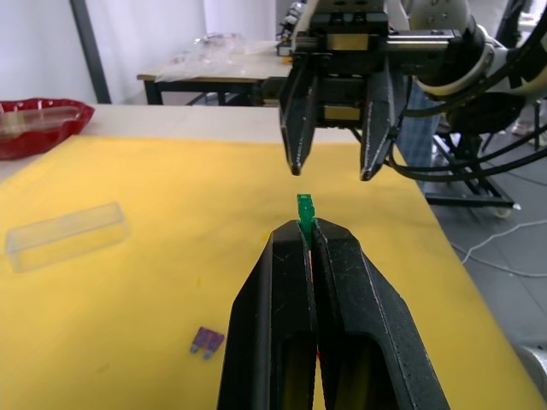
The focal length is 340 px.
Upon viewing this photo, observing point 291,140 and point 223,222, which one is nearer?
point 291,140

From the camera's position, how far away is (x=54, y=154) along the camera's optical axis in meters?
0.504

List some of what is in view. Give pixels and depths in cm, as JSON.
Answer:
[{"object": "green fuse", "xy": [305, 208], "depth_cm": 10.0}, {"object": "purple fuse", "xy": [204, 339], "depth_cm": 21.6}]

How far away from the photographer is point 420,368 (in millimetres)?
56

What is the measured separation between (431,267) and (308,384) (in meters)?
0.246

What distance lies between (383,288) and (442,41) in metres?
0.152

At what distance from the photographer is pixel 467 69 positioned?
0.281m

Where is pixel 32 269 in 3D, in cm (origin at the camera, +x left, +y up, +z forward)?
(20.5, -6.1, 27.9)

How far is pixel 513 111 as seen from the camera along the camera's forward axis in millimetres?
298

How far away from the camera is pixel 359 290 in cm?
6.4

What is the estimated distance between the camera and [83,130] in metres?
0.649

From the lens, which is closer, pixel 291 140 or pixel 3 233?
pixel 291 140

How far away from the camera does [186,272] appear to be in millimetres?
274

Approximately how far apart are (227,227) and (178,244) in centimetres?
5.0

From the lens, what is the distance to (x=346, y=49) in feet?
0.540

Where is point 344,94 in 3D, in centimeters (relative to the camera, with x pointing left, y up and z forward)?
(-3.7, 5.4, 17.4)

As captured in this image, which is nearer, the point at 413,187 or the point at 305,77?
the point at 305,77

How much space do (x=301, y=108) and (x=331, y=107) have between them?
0.031 meters
